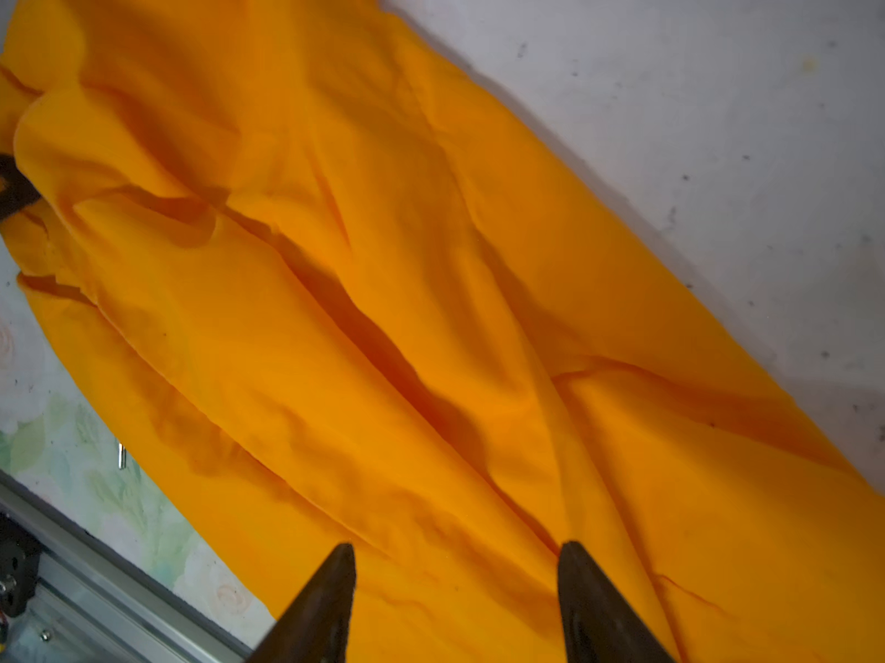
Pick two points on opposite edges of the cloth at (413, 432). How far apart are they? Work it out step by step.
True size ≈ 24.9 cm
Endpoints: (261, 599), (613, 216)
Apparent size = √((613 − 261)² + (599 − 216)²) = 520 px
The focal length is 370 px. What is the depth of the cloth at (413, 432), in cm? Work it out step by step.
Distance = focal length × true size ÷ apparent size = 370 × 24.9 ÷ 520 = 17.7 cm
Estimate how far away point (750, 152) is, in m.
0.155
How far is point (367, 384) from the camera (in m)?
0.159
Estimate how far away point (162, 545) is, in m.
0.271
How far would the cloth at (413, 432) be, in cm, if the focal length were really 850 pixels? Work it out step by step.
Distance = focal length × true size ÷ apparent size = 850 × 24.9 ÷ 520 = 40.7 cm
